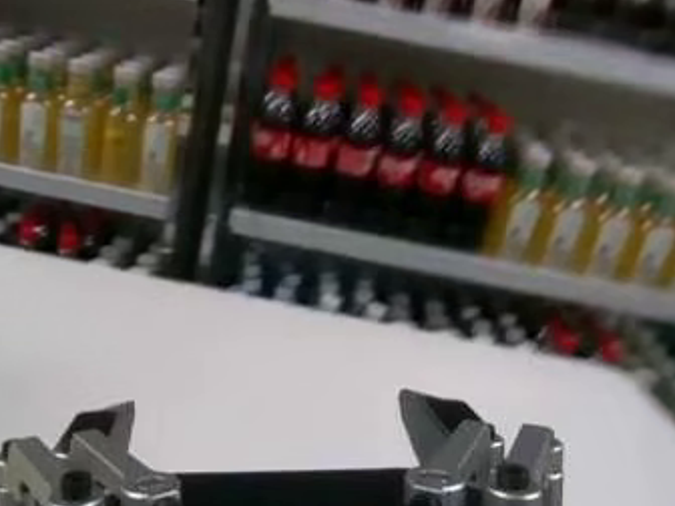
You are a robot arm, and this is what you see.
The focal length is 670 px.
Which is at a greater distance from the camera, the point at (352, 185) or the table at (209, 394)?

The point at (352, 185) is farther.

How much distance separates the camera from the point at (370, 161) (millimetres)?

The point at (370, 161) sits about 1122 millimetres away.

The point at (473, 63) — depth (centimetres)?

136.1 centimetres from the camera.

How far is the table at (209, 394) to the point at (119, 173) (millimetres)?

Just about 744 millimetres.

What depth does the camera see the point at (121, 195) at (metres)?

That's 1.092 metres.

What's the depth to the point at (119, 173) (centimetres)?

Roughly 111.5 centimetres from the viewpoint.

